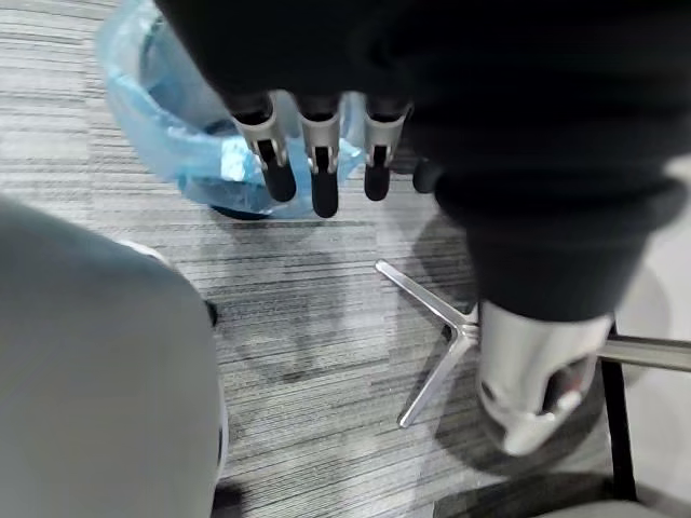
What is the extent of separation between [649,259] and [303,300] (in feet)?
2.593

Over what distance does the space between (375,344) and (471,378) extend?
0.239m

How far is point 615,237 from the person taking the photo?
4.7cm

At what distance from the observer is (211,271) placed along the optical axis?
531 mm

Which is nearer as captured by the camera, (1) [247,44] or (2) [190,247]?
(1) [247,44]

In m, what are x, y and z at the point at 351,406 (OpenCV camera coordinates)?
(-0.008, 0.258, 0.604)

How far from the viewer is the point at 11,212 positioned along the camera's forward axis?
0.119 metres

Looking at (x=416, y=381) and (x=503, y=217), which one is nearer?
(x=503, y=217)

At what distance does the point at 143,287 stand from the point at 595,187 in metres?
0.178

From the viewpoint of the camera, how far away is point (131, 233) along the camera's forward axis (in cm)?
49.2

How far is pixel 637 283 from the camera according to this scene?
2.530 ft

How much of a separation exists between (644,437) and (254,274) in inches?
37.26

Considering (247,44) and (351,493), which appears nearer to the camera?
(247,44)

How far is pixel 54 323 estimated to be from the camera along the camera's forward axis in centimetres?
11.2

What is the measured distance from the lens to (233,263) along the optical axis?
1.791ft

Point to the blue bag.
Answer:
(172, 131)

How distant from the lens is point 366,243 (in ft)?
2.120

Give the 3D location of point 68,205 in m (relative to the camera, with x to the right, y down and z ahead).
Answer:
(-0.417, -0.090, 0.469)
